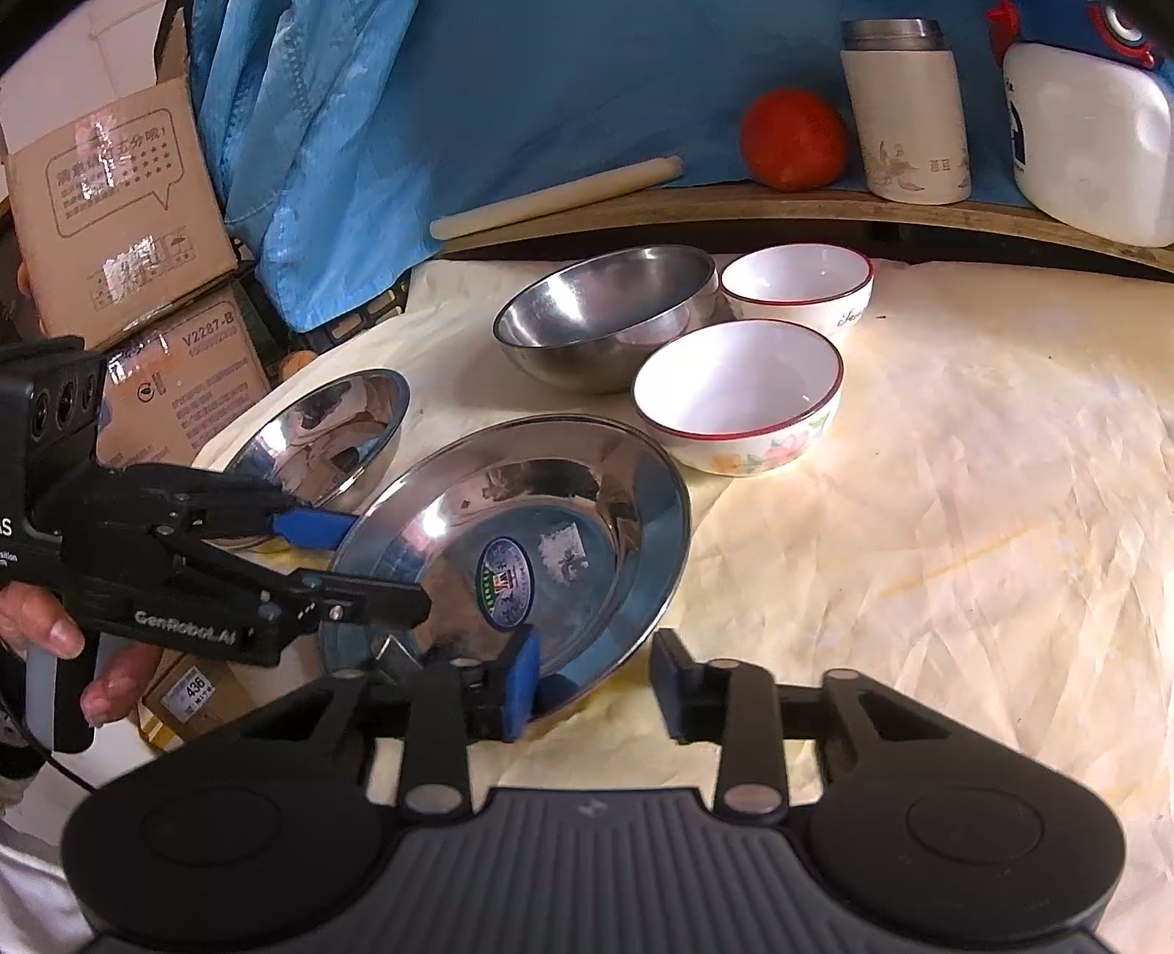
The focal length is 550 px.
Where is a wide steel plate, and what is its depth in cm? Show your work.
Position in the image: (529, 529)
Endpoints: (421, 653), (649, 443)
Size in the image = √((649 − 421)² + (653 − 443)²) = 310 px
Actual size ≈ 10.9 cm
Depth = focal length × actual size ÷ size in the image = 550 × 10.9 ÷ 310 = 19.3 cm
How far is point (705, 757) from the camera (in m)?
0.14
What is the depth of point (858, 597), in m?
0.16
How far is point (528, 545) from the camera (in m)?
0.20
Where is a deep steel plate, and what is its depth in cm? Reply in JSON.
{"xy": [331, 434], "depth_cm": 35.3}
